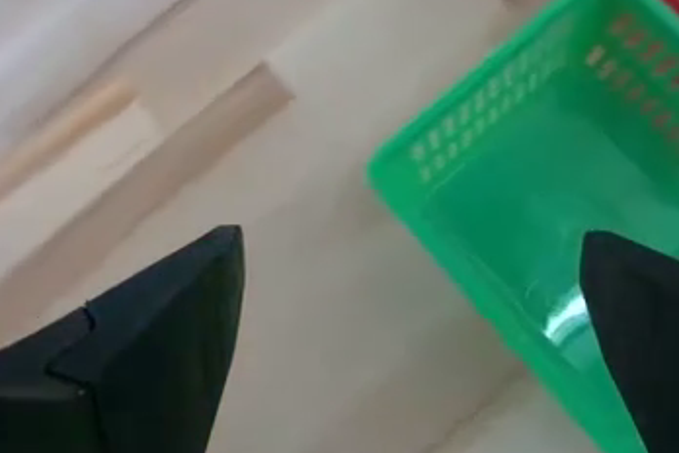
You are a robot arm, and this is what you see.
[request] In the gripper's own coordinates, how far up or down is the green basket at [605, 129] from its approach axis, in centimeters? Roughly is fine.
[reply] Down 3 centimeters
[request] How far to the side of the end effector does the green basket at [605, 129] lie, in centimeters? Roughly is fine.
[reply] Right 9 centimeters
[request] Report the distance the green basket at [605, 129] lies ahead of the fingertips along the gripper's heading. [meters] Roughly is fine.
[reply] Around 0.15 meters
